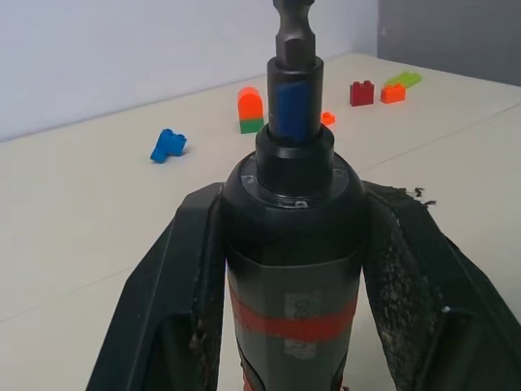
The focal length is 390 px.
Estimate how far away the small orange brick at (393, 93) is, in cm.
58.5
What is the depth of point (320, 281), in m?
0.080
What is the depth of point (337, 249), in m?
0.078
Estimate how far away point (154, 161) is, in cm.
44.9
